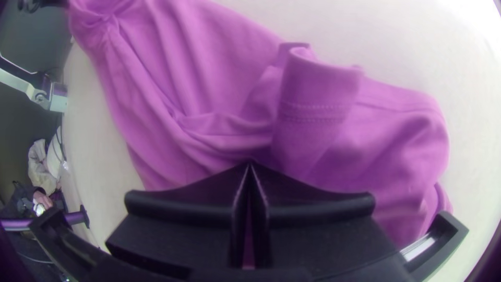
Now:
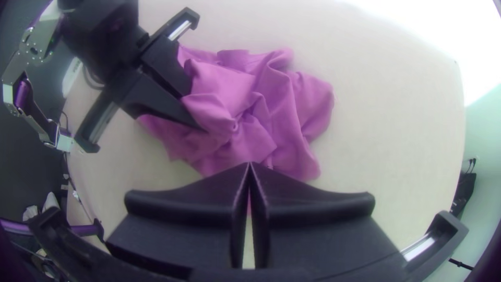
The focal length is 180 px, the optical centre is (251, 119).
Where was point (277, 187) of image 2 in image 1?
on the gripper
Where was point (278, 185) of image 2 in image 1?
on the gripper
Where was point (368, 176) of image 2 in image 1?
out of view
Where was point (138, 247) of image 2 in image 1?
on the gripper
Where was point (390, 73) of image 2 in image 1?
out of view
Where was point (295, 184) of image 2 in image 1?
on the gripper
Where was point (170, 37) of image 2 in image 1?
out of view
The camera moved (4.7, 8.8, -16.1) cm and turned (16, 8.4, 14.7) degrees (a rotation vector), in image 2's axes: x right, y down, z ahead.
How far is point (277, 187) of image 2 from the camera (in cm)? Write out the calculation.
Match in image 1: it moves with the camera, so can't triangulate
Depth by eye ≈ 6.1 cm
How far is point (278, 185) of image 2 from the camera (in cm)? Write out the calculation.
Match in image 1: it moves with the camera, so can't triangulate
Depth by eye ≈ 6.3 cm
